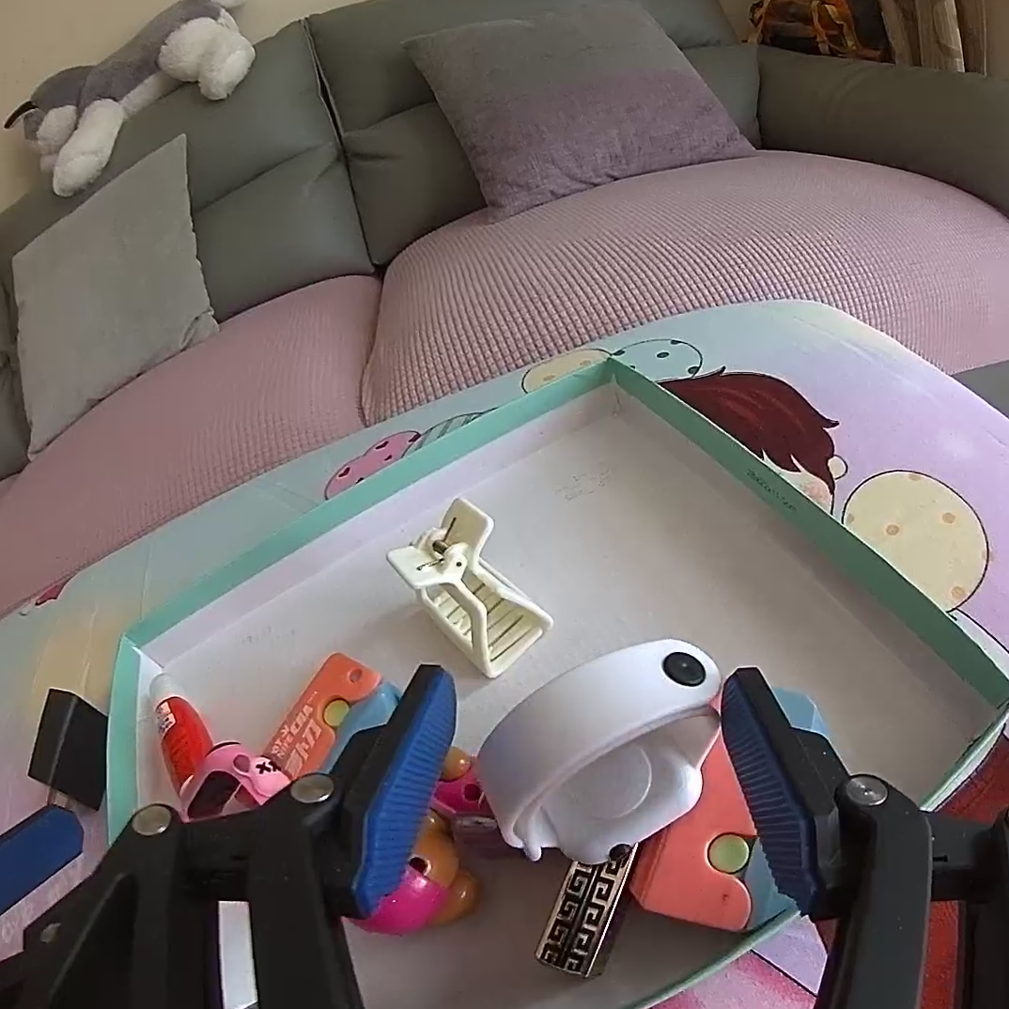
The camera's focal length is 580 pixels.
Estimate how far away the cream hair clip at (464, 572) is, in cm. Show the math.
Physical span ≈ 5.4 cm
Endpoints: (430, 530), (527, 649)
Span in pixels = √((527 - 430)² + (649 - 530)²) = 154 px
Distance = focal length × physical span / span in pixels = 580 × 5.4 / 154 = 20.3 cm
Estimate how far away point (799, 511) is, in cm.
19.2
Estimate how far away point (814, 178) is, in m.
0.573
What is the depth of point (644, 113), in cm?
64.8
